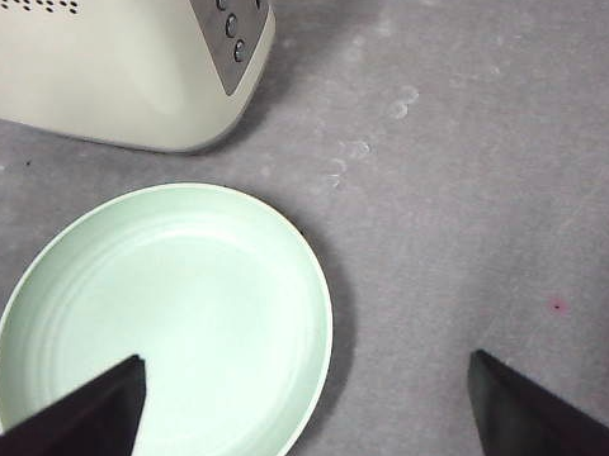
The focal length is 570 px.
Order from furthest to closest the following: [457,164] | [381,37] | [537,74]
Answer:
[381,37] > [537,74] > [457,164]

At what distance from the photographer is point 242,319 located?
34.9 centimetres

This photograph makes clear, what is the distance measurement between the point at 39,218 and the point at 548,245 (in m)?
0.34

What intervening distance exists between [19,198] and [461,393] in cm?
32.8

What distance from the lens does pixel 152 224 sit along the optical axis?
37.8 cm

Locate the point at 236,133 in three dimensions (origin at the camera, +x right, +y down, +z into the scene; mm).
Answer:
(-50, -69, 418)

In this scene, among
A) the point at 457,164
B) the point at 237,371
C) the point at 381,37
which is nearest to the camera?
the point at 237,371

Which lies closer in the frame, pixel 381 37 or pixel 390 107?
pixel 390 107

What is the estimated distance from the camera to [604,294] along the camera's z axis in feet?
1.09

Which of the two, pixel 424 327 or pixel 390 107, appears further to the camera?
pixel 390 107

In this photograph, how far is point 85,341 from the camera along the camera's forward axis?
13.91 inches

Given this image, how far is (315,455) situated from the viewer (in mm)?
311

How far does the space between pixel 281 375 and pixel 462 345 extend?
10.6 centimetres

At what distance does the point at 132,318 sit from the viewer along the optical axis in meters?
0.36

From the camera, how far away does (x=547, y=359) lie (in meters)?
0.32

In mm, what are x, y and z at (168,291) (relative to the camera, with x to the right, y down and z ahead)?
(-87, 41, 363)

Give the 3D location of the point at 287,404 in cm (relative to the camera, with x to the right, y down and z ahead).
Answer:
(-0.9, 9.8, 31.6)

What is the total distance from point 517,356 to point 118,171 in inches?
11.56

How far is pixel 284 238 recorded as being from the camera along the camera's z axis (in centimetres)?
35.1

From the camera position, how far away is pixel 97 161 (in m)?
0.42

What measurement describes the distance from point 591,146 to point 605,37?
9.7 cm

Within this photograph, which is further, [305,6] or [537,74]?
[305,6]

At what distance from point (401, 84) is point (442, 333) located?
18.9cm
